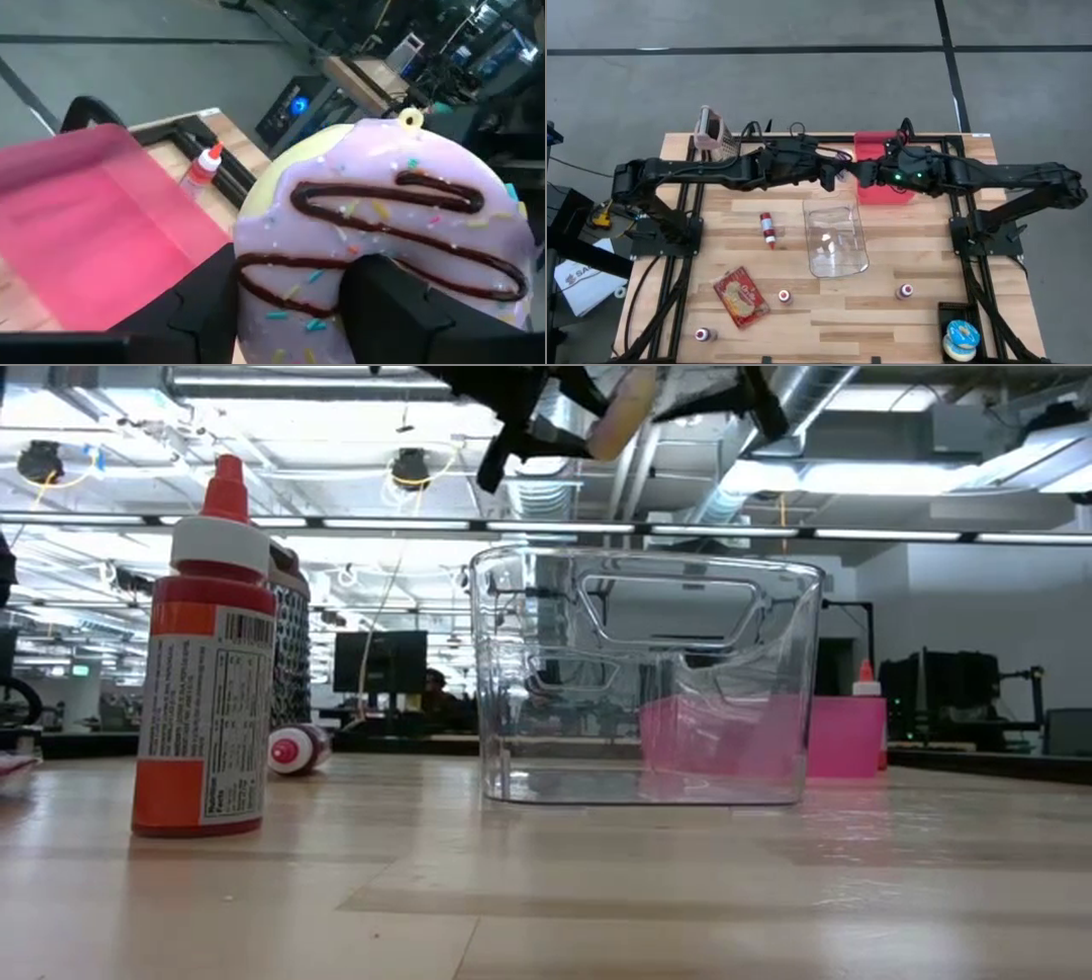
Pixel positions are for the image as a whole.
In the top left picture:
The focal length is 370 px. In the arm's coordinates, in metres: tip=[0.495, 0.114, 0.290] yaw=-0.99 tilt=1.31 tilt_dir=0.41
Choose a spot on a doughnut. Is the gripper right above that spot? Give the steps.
Doughnut: at (390, 241)
Going straight down, the gripper lands at: (291, 258)
Offset right in the picture ≈ 0.009 m
Offset up in the picture ≈ -0.012 m, after correcting for the viewing angle (in raw pixels, the point is above the landing spot)
Picture right, in the arm's axes = (cos(yaw), sin(yaw)) = (cos(-0.99), sin(-0.99)) = (0.549, -0.836)
Picture up, in the arm's axes = (-sin(yaw), cos(yaw)) = (0.836, 0.549)
Move = offset right × picture right + offset up × picture up = 0.009 × (0.549, -0.836) + (-0.012) × (0.836, 0.549) = (-0.005, -0.014) m
Target = tip + move = (0.495, 0.114) + (-0.005, -0.014) = (0.490, 0.100) m
Distance to move = √((-0.005)² + (-0.014)²) = 0.015 m
Lined up (within 0.02 m)? 0.015 < 0.02, so yes
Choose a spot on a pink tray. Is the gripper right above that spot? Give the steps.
Pink tray: at (87, 235)
Going straight down, the gripper lands at: (291, 258)
Offset right in the picture ≈ -0.061 m
Offset up in the picture ≈ 0.222 m
Picture right, in the arm's axes = (cos(yaw), sin(yaw)) = (cos(-0.99), sin(-0.99)) = (0.549, -0.836)
Picture up, in the arm's axes = (-sin(yaw), cos(yaw)) = (0.836, 0.549)
Move = offset right × picture right + offset up × picture up = -0.061 × (0.549, -0.836) + 0.222 × (0.836, 0.549) = (0.152, 0.173) m
Target = tip + move = (0.495, 0.114) + (0.152, 0.173) = (0.647, 0.287) m
Distance to move = √(0.152² + 0.173²) = 0.230 m
Lined up (within 0.02 m)? 0.230 ≥ 0.02, so no
